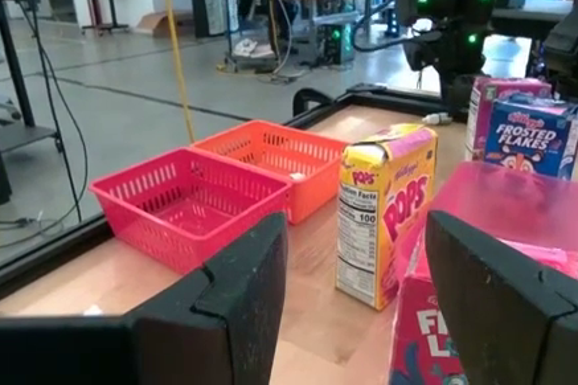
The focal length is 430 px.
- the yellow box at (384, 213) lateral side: Right.
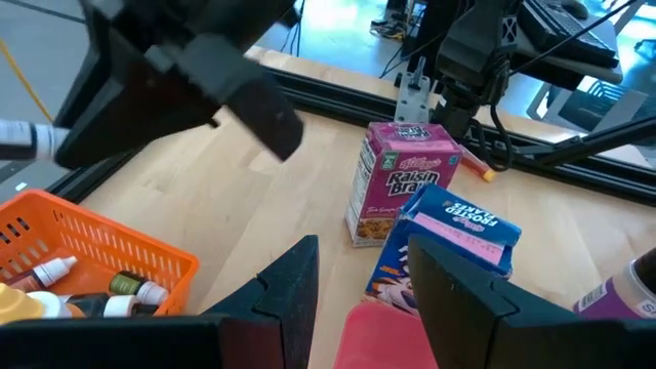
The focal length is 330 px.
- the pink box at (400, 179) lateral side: Right.
